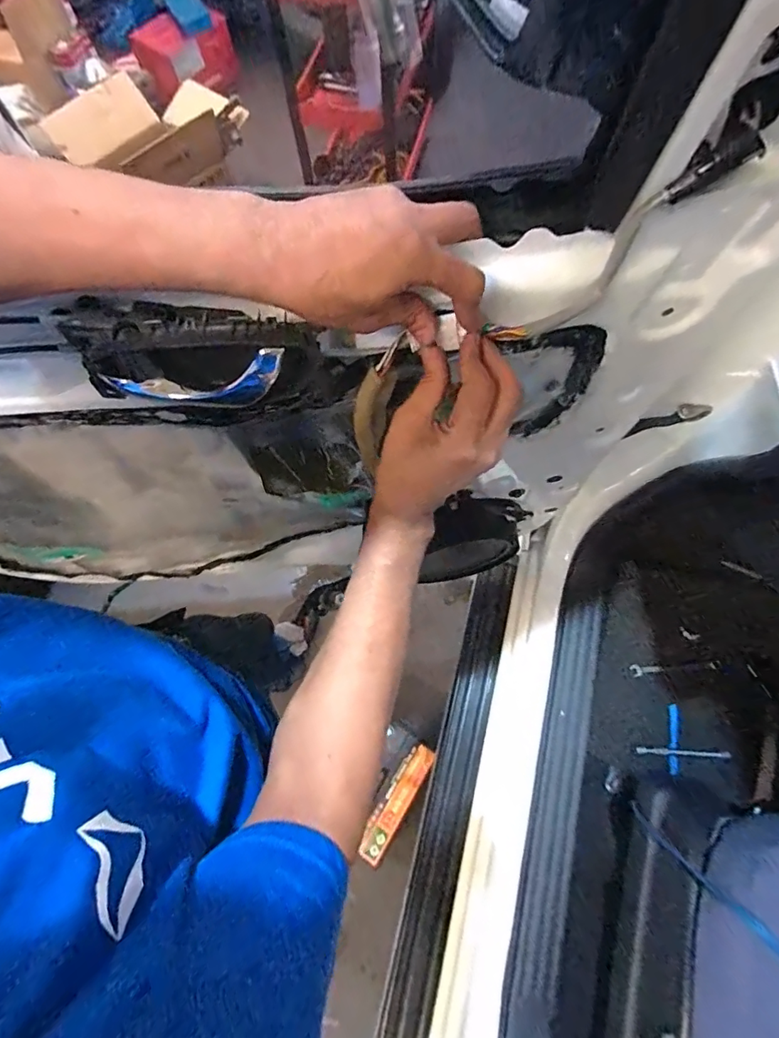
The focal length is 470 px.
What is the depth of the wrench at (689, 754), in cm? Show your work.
Opposite edges: (635, 750), (731, 756)
Physical size across the view ≈ 15.7 cm
Apparent size = √((731 − 635)² + (756 − 750)²) = 96 px
Depth = focal length × physical size / apparent size = 470 × 15.7 / 96 = 76.9 cm
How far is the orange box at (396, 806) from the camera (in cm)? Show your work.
Opposite edges: (426, 746), (363, 861)
Physical size across the view ≈ 29.6 cm
Apparent size = √((426 − 363)² + (861 − 746)²) = 131 px
Depth = focal length × physical size / apparent size = 470 × 29.6 / 131 = 106.2 cm
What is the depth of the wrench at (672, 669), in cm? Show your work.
Opposite edges: (628, 670), (719, 667)
Physical size across the view ≈ 15.7 cm
Apparent size = √((719 − 628)² + (670 − 667)²) = 91 px
Depth = focal length × physical size / apparent size = 470 × 15.7 / 91 = 81.1 cm
